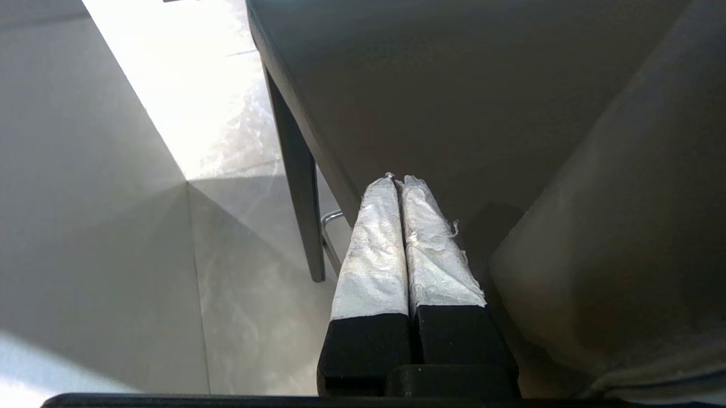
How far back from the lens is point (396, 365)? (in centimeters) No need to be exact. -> 7 cm
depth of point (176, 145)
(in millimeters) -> 1088 mm
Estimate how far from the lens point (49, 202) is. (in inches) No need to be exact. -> 14 in
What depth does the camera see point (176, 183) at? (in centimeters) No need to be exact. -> 88 cm
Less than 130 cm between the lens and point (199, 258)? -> yes
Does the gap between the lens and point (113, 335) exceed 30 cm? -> yes
